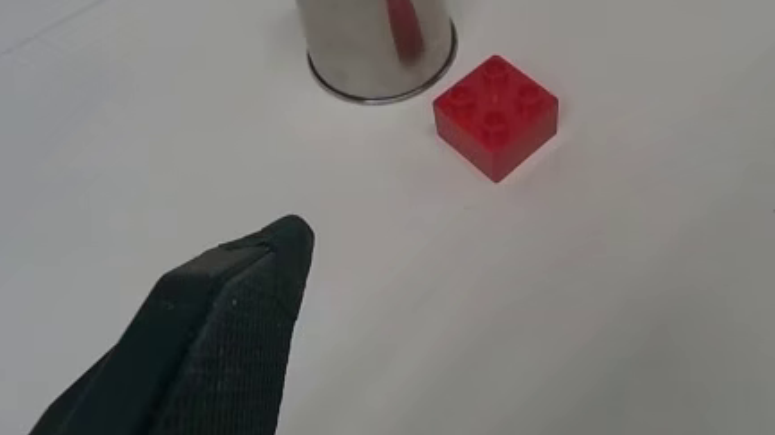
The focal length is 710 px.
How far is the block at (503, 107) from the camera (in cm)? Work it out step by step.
True span ≈ 3.7 cm
Endpoints: (458, 153), (532, 79)
Span in the image = √((532 − 458)² + (153 − 79)²) = 105 px
Distance from the camera = focal length × true span / span in the image = 710 × 3.7 / 105 = 25.0 cm
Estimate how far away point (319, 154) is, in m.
0.255
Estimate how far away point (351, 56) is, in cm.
24.8
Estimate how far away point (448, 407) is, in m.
0.195
